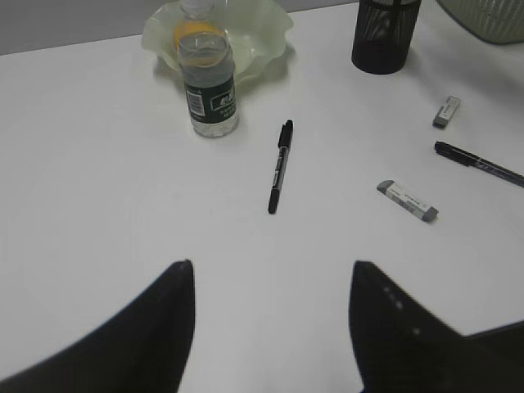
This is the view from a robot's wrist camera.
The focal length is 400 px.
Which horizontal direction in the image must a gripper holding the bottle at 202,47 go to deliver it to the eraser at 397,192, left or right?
Right.
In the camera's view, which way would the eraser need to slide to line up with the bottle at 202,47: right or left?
Left.
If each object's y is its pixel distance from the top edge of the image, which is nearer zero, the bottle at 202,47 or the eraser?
The bottle.
